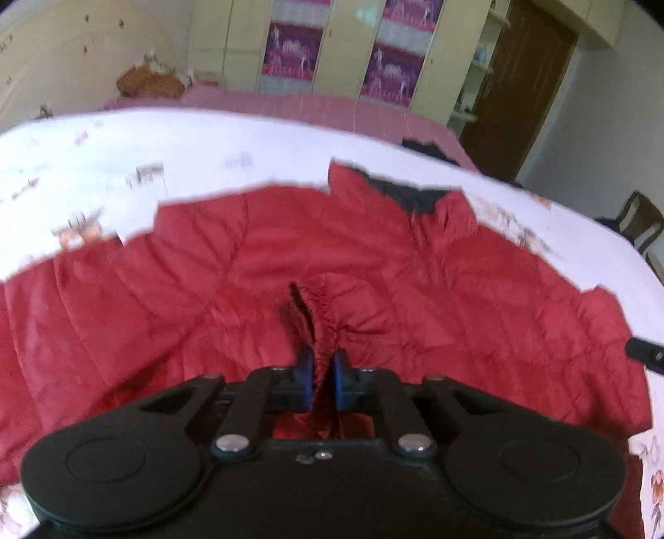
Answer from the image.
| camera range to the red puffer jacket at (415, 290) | 22 cm |
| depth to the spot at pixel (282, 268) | 21 cm |
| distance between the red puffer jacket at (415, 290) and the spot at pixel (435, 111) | 232 cm |
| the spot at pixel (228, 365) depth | 15 cm |
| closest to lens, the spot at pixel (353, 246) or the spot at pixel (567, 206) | the spot at pixel (353, 246) |
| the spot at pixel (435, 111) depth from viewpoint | 198 cm |
